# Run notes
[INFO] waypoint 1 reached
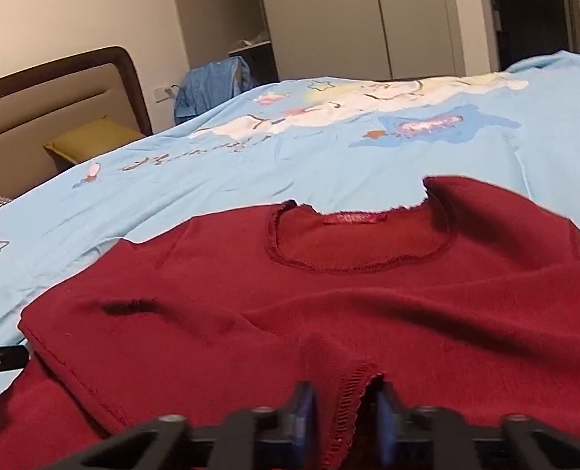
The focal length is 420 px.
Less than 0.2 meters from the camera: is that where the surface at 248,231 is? No.
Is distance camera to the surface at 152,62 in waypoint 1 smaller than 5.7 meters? Yes.
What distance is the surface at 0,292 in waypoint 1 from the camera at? About 0.46 meters.
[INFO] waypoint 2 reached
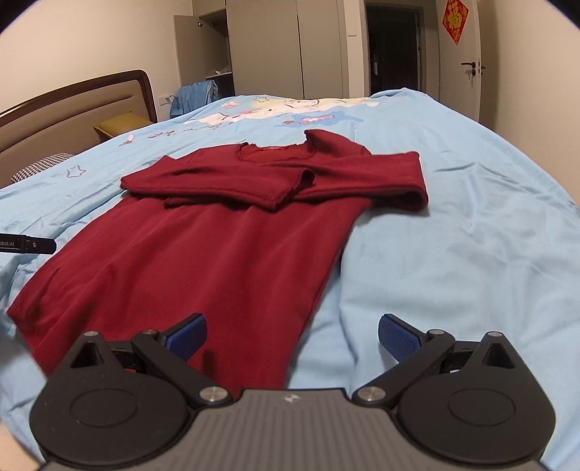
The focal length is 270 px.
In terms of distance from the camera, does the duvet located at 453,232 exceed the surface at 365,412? Yes.
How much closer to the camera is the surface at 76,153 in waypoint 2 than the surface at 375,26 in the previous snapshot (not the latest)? 1.18 meters.
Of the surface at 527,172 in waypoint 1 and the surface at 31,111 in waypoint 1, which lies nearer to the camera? The surface at 527,172 in waypoint 1.
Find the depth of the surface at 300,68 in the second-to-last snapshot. About 2.83 meters.
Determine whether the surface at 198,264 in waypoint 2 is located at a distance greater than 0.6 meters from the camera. No.
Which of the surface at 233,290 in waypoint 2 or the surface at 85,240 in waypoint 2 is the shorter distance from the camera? The surface at 233,290 in waypoint 2.
